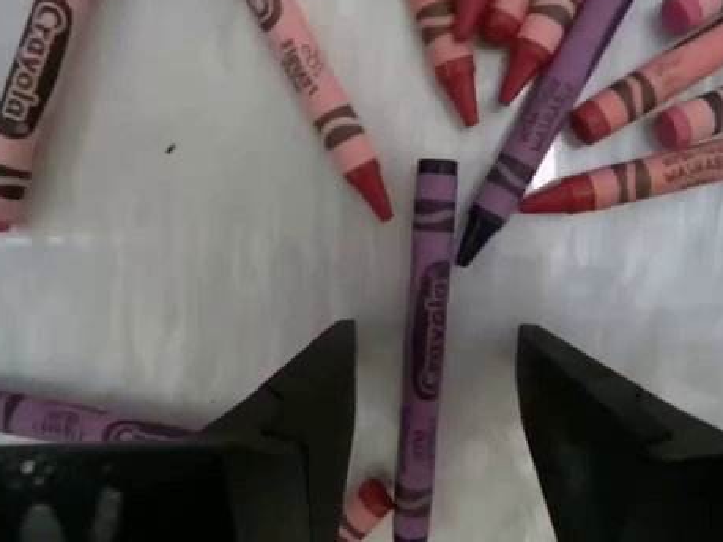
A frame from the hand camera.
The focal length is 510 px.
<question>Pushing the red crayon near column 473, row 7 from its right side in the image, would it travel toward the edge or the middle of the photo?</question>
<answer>the middle</answer>
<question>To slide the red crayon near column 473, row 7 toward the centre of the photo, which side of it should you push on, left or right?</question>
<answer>right</answer>
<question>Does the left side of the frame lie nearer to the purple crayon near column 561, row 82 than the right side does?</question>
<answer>no</answer>
